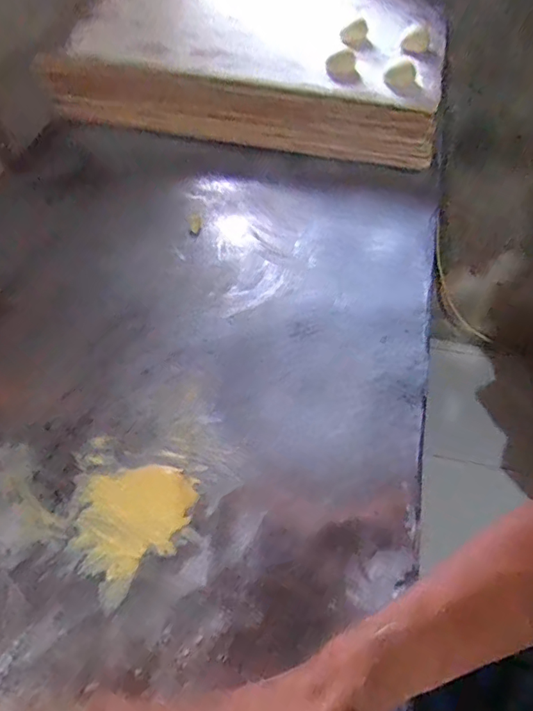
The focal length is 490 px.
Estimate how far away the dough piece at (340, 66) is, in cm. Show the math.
Endpoints: (344, 48), (344, 84)
Actual span ≈ 5.2 cm
Span in pixels = 84 - 48 = 36 px
Depth = focal length · actual span / span in pixels = 490 · 5.2 / 36 = 70.8 cm
